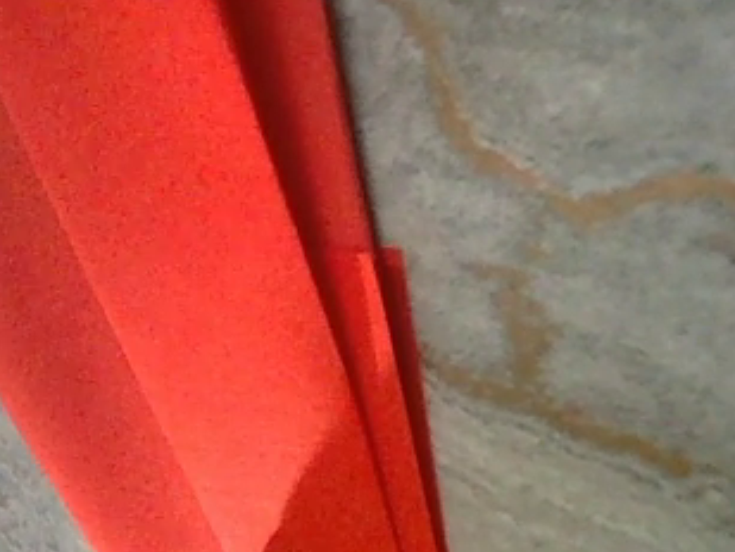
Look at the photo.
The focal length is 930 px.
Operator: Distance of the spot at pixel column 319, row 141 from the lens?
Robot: ~6.7 cm
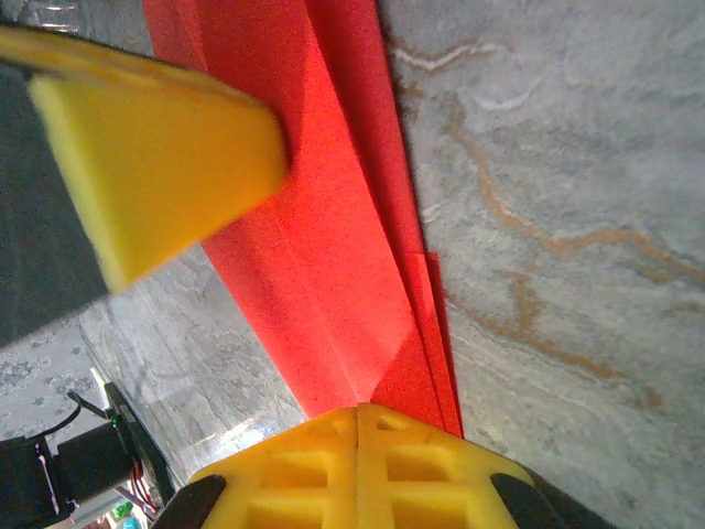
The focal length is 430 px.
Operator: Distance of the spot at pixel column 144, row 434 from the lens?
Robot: ~39.7 cm
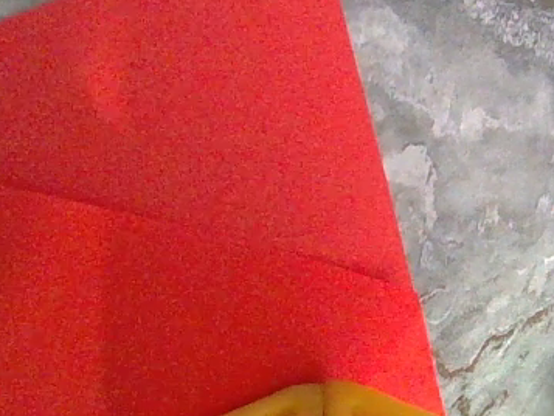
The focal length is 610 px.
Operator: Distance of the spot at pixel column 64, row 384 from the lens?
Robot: ~6.7 cm
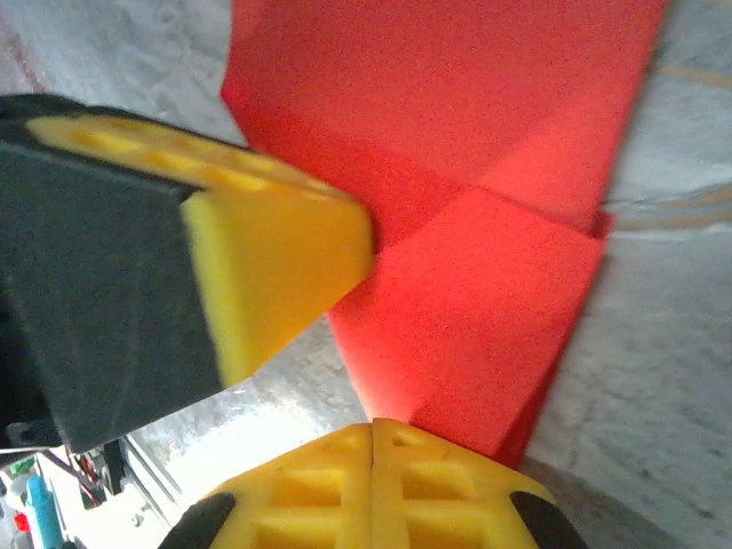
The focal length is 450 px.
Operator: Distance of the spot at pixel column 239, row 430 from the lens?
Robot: ~17.2 cm
